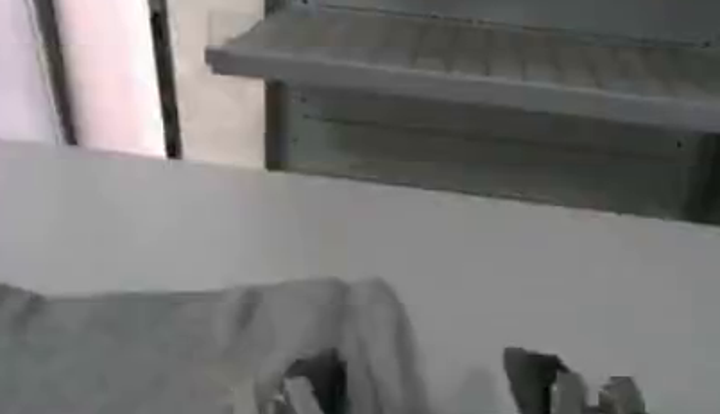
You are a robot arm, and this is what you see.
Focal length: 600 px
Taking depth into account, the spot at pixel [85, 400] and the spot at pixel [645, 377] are eight inches apart.
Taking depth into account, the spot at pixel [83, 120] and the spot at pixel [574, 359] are sixty-nine inches apart.
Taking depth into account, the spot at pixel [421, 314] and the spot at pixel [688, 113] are twenty-nine inches apart.
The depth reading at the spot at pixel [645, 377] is nine inches.
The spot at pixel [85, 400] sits eight inches from the camera.
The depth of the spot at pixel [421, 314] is ten inches.
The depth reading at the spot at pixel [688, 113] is thirty-two inches.
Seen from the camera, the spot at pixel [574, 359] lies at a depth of nine inches.
